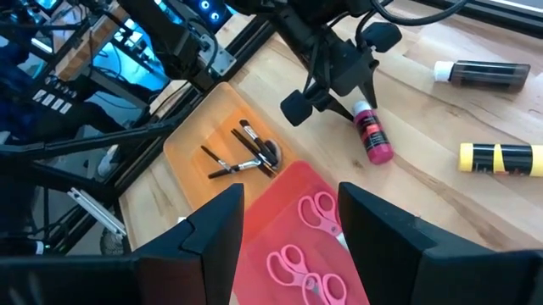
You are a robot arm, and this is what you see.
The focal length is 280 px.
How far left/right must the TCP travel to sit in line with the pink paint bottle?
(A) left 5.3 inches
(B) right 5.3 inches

(B)

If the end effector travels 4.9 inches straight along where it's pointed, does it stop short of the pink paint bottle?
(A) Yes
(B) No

(A)

